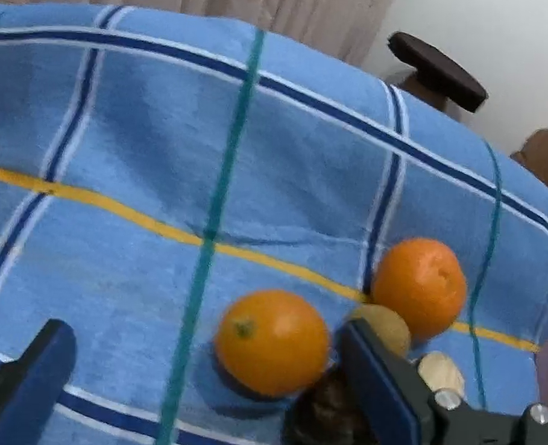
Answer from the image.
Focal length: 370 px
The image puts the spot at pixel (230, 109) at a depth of sixteen centimetres.
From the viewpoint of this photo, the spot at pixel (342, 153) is seventeen centimetres away.
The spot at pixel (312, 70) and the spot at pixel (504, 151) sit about two hundred fifty centimetres from each other.
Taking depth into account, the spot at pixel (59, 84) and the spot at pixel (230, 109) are nine centimetres apart.
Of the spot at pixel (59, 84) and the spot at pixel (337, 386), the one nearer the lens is the spot at pixel (337, 386).
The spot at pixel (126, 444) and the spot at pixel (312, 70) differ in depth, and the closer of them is the spot at pixel (126, 444).
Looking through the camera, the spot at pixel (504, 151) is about two hundred ten centimetres away.
